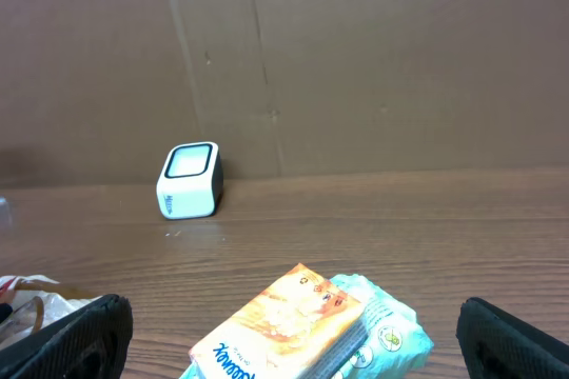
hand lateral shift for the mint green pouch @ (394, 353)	1.9 inches right
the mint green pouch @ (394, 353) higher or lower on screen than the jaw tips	lower
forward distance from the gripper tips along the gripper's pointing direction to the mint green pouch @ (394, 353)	1.9 inches
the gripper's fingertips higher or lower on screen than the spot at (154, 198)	lower
